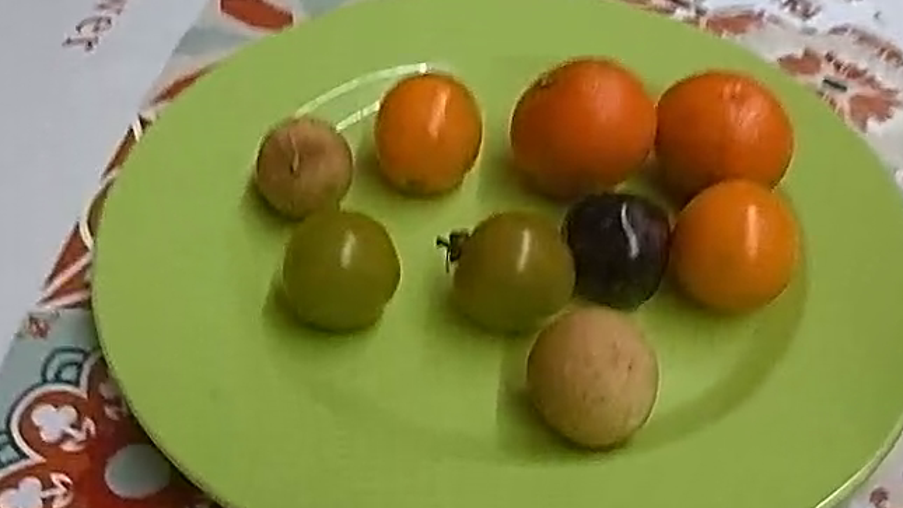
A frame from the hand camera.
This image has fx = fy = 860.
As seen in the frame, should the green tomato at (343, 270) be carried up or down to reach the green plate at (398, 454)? Down
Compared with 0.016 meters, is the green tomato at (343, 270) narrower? No
